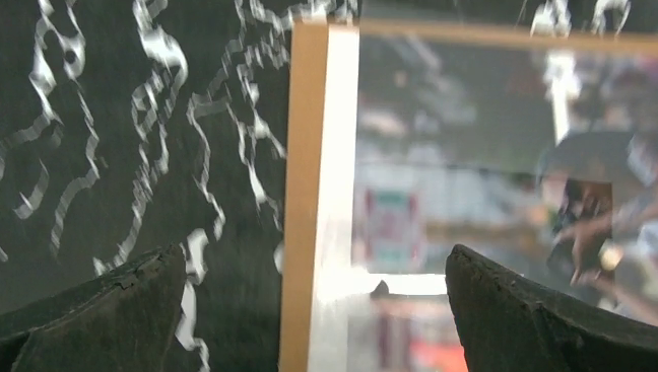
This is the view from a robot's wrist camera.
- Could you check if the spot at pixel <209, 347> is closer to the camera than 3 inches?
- No
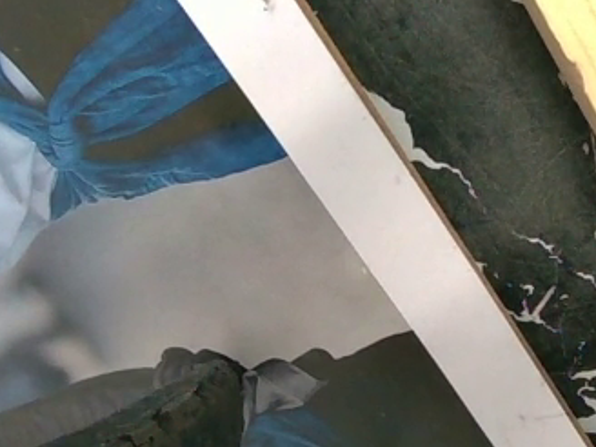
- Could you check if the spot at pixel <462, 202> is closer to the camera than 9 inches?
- Yes
